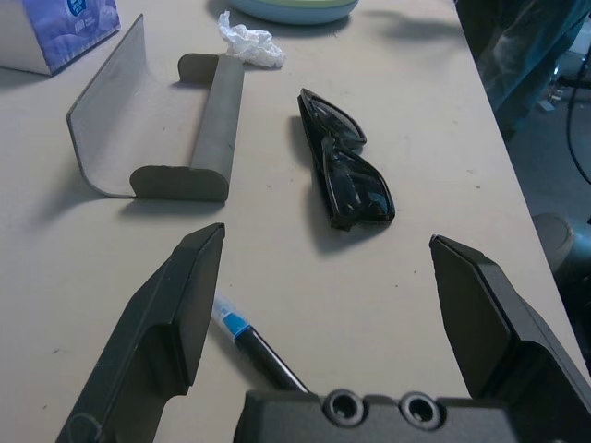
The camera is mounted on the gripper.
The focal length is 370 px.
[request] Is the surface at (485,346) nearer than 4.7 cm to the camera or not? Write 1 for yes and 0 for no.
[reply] 0
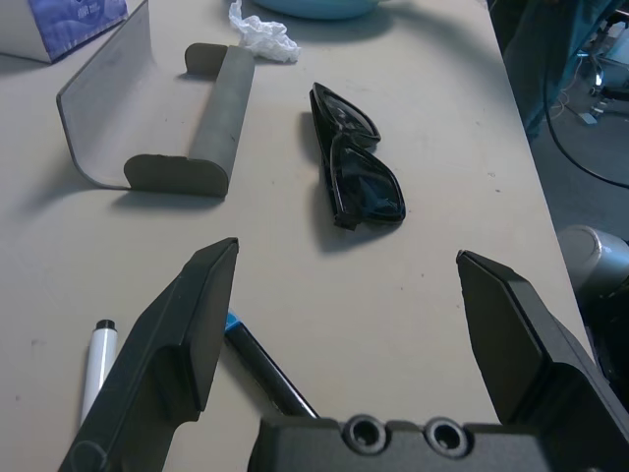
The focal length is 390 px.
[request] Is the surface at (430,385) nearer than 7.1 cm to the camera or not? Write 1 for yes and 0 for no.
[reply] 0
